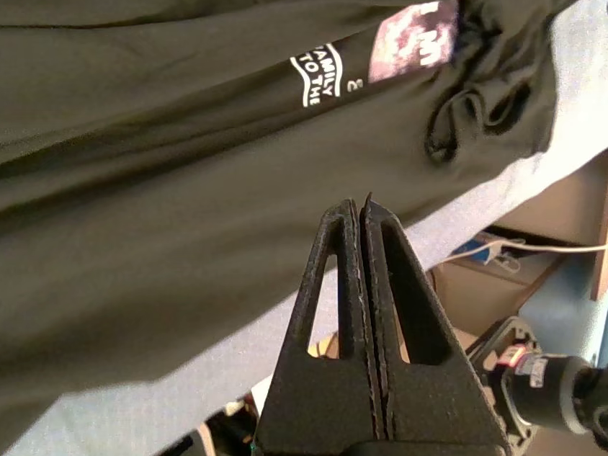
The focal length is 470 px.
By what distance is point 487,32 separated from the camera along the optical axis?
0.34m

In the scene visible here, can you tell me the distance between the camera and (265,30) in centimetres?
23.2

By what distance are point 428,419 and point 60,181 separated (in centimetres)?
16.3

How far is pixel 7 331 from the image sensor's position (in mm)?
172

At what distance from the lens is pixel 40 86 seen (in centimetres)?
17.3

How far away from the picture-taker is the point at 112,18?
0.18 m

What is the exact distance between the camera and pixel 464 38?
33.8cm

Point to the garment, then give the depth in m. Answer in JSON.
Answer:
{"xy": [107, 148], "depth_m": 0.193}

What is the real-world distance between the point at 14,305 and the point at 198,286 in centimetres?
7.9

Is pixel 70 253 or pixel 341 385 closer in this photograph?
pixel 341 385

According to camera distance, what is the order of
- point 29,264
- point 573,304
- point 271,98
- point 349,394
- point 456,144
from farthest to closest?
point 573,304 → point 456,144 → point 271,98 → point 29,264 → point 349,394

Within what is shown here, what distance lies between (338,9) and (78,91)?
0.15 meters

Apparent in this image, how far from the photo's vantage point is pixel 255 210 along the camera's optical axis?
246 millimetres

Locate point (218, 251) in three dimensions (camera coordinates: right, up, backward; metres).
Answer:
(-0.042, -0.012, -0.236)

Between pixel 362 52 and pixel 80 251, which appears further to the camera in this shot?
pixel 362 52

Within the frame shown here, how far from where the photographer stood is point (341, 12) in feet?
0.85

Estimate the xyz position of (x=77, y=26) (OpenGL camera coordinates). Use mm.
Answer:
(-85, 76, -179)

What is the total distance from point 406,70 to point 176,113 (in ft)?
0.55
